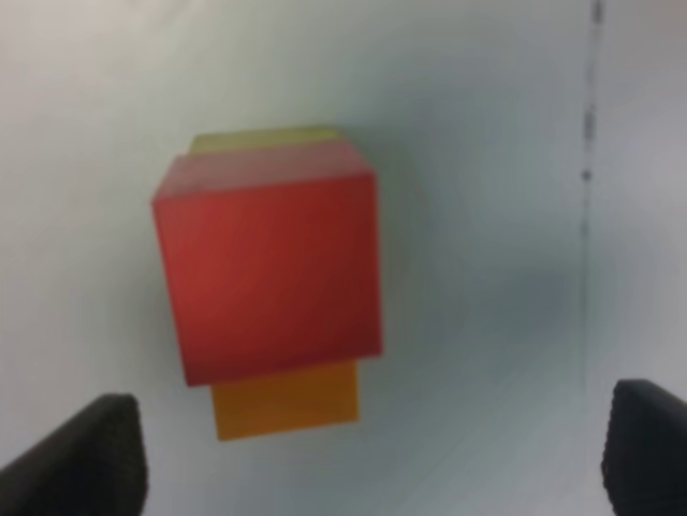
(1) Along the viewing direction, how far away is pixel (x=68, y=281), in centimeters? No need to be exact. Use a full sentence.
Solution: In this image, the depth of pixel (x=68, y=281) is roughly 20 centimeters.
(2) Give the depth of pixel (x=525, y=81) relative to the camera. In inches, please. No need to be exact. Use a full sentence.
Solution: The range from the camera to pixel (x=525, y=81) is 8 inches.
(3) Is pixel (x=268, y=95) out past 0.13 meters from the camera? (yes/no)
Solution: yes
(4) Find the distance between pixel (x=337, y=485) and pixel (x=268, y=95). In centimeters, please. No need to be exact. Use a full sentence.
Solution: The segment joining pixel (x=337, y=485) and pixel (x=268, y=95) has a length of 14 centimeters.
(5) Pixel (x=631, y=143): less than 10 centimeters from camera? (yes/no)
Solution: no
